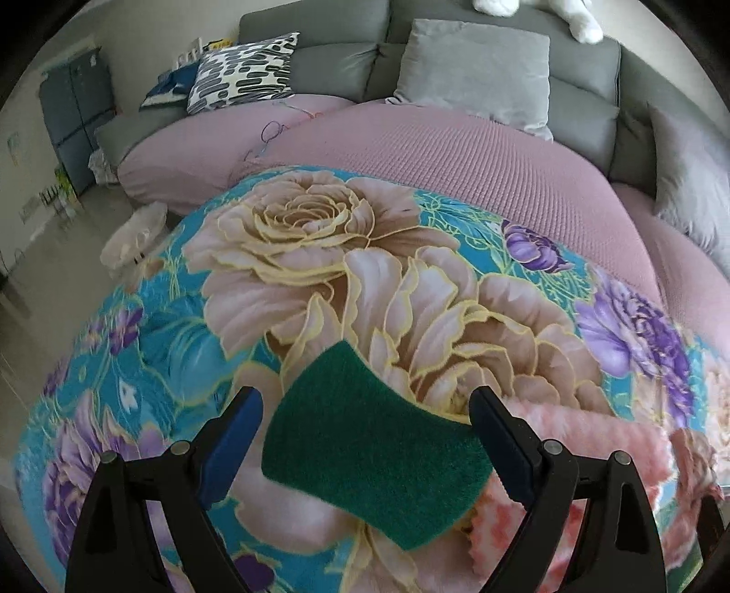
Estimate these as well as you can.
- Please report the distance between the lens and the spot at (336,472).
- 0.105 meters.
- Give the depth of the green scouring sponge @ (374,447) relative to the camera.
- 0.108 meters.
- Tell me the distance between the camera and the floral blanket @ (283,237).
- 0.228 meters.
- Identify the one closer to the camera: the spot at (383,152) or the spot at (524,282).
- The spot at (524,282).
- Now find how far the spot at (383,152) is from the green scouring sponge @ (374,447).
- 0.380 meters.
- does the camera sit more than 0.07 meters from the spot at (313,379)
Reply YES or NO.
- YES.
